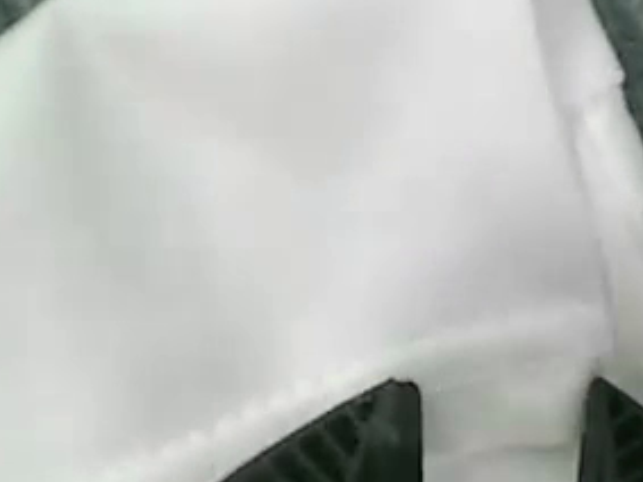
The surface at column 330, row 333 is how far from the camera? 13 cm.
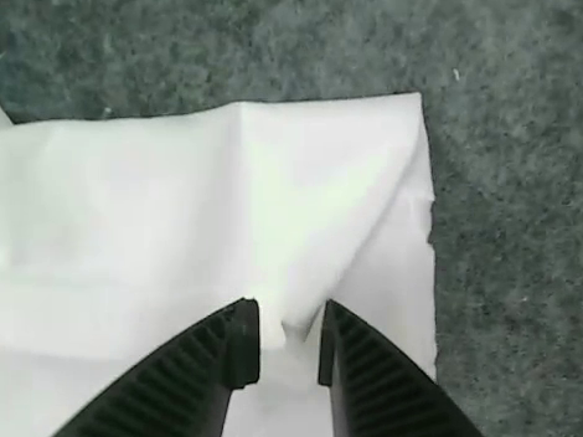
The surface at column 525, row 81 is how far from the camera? 15 cm.
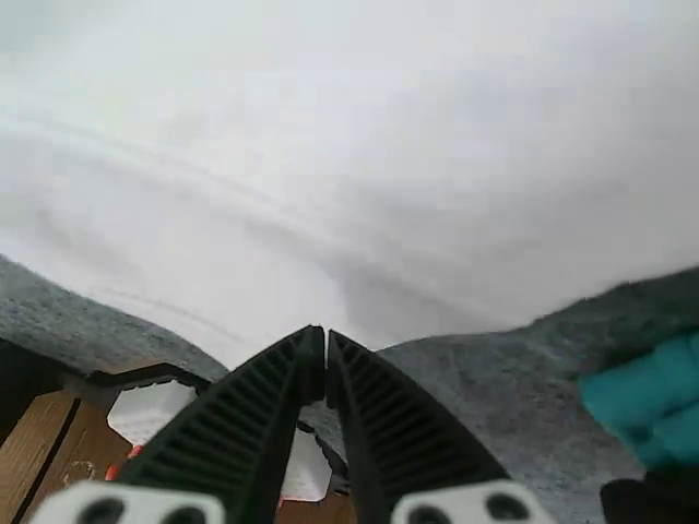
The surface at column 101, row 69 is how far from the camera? 9 cm.
